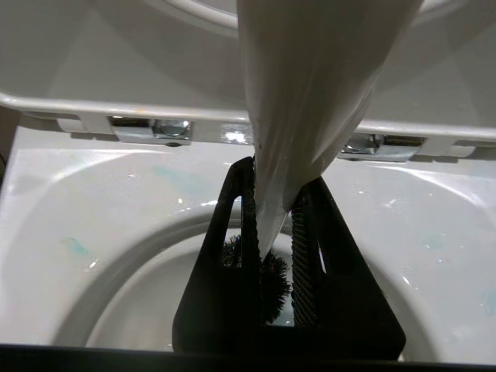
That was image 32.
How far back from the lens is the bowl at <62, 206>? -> The depth is 24.4 centimeters.
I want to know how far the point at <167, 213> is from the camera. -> The camera is 24.8 centimeters from the point at <167, 213>.
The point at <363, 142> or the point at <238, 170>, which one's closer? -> the point at <238, 170>
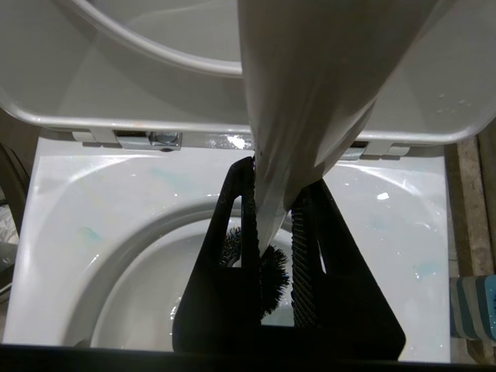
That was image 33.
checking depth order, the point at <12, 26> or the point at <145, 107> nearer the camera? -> The point at <12, 26> is closer.
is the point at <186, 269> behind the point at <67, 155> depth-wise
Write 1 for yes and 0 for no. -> 1
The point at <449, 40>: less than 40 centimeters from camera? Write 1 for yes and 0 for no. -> 1
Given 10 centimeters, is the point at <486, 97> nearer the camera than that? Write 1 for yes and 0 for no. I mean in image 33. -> 0
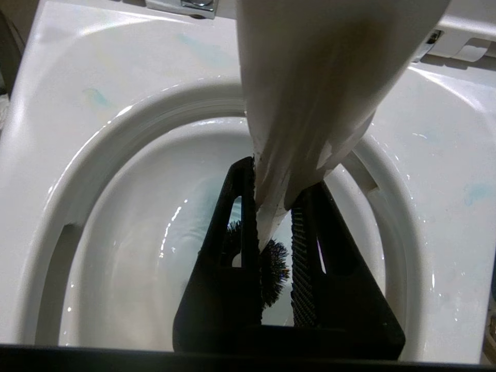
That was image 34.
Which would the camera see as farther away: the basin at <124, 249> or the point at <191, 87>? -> The basin at <124, 249>.
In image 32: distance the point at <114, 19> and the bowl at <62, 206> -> Around 14.6 centimeters.
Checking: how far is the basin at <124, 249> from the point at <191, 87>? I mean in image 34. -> Somewhere around 18.1 centimeters.
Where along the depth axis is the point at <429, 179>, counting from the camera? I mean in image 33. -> Looks like 32.1 centimeters.
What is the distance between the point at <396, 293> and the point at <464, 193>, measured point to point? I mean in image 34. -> Close to 9.7 centimeters.
